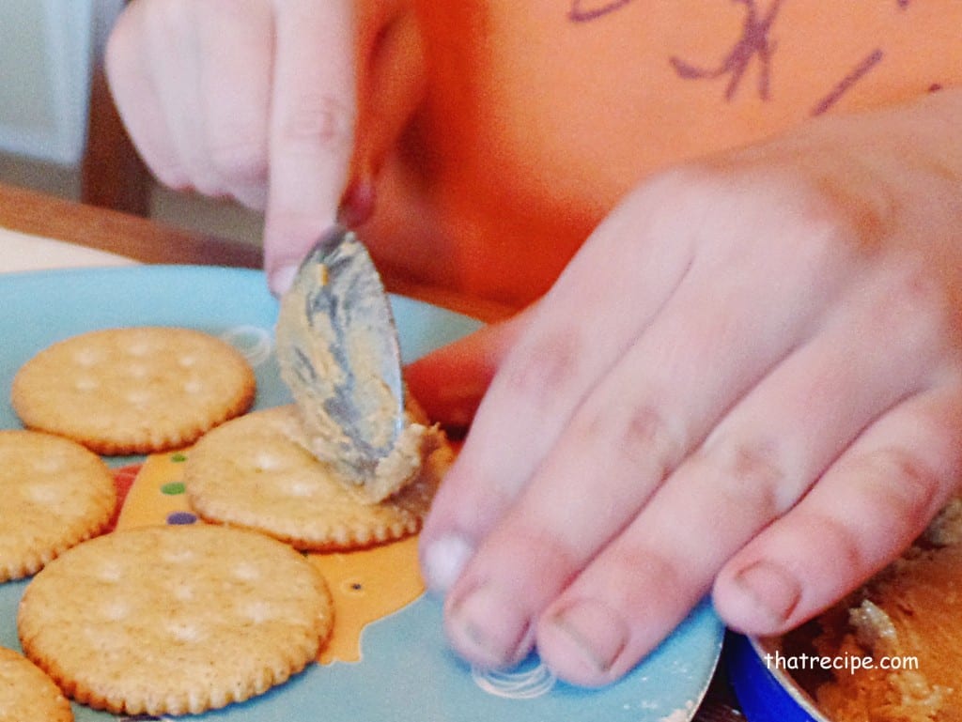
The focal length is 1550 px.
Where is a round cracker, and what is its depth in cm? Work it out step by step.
Pixel: (295, 487)
Edges: (188, 460), (423, 518)
Size in pixels = √((423 − 188)² + (518 − 460)²) = 242 px
Physical size ≈ 4.5 cm
Distance from the camera = focal length × physical size ÷ size in pixels = 1550 × 4.5 ÷ 242 = 28.8 cm
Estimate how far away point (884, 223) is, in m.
0.25
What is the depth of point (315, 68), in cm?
30.6
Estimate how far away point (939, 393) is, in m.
0.25
